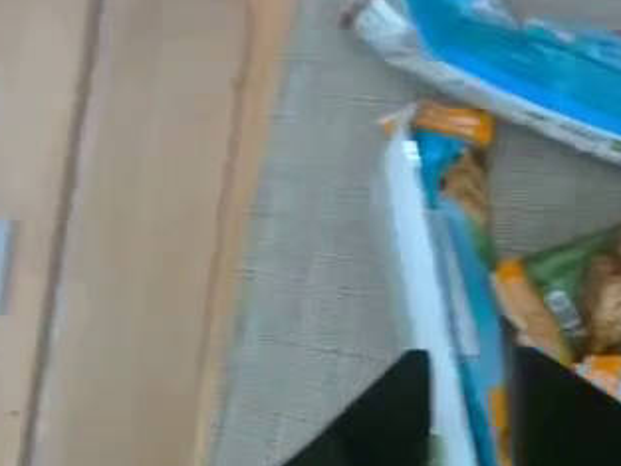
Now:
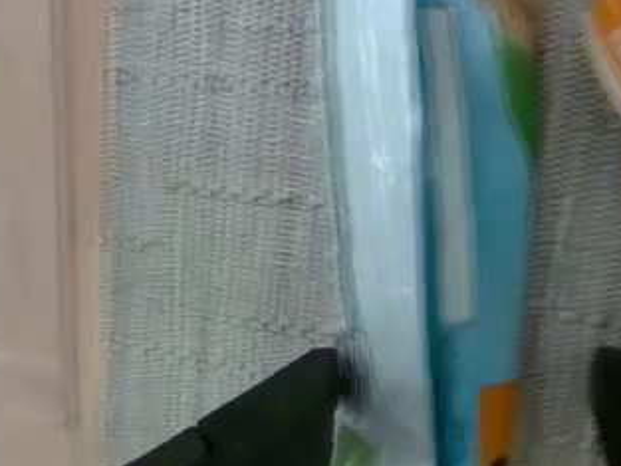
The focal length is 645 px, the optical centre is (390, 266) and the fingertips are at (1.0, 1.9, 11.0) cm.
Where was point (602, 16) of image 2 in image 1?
[502, 271]
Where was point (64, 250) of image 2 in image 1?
[196, 371]
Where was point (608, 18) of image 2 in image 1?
[505, 273]
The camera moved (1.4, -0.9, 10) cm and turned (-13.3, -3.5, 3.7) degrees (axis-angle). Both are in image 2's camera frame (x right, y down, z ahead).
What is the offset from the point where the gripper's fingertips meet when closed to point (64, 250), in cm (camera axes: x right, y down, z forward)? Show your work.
Same point in image 1: (196, 371)
Lens distortion: small
Without the rotation = (196, 371) rotated by (13.3, 3.5, -3.7) degrees = (243, 231)
Shift in x = 243 − 64 = 179 px
Pixels from centre = 243 − 390 = -147 px
Depth = (focal length × move right − pixels from centre × move ahead) ÷ shift = (645 × 1.4 − (-147) × 10) ÷ 179 = (903 − (-1470)) ÷ 179 = 2373 ÷ 179 = 13.3 cm
Right of the camera = (x − centre x) × depth ÷ focal length = (64 − 390) × 13.3 ÷ 645 = -6.7 cm
Down from the camera = (y − centre y) × depth ÷ focal length = (250 − 266) × 13.3 ÷ 645 = -0.3 cm
From the fingertips = (right, down, depth) − fingertips = (-6.7, -0.3, 13.3) − (1.0, 1.9, 11.0) = (-7.7, -2.2, 2.3) cm
If I closed now, would that point be between the fingertips? no
